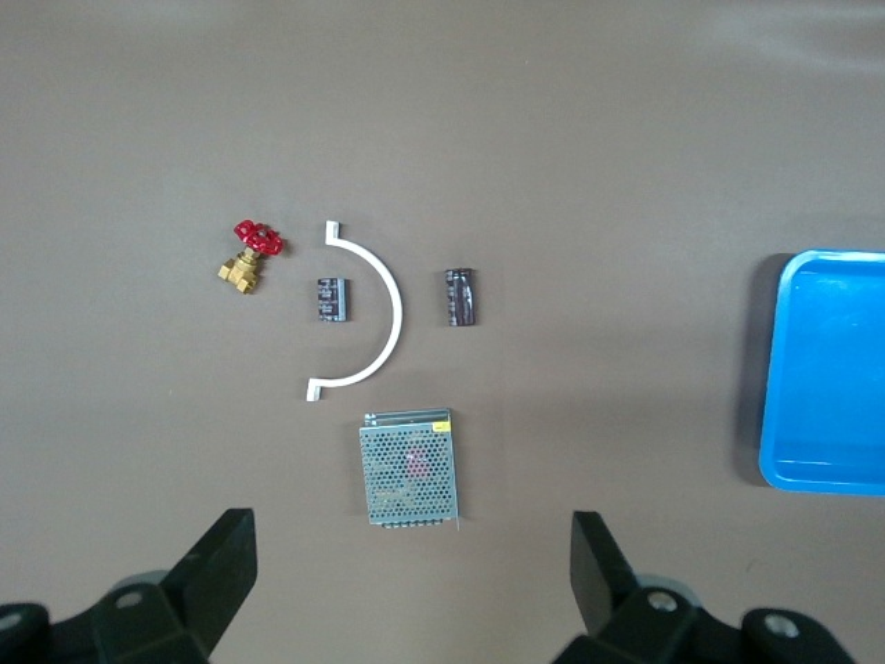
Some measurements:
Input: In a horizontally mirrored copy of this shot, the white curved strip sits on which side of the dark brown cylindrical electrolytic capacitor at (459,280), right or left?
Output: Right.
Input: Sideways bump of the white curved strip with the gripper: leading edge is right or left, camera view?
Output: Left.
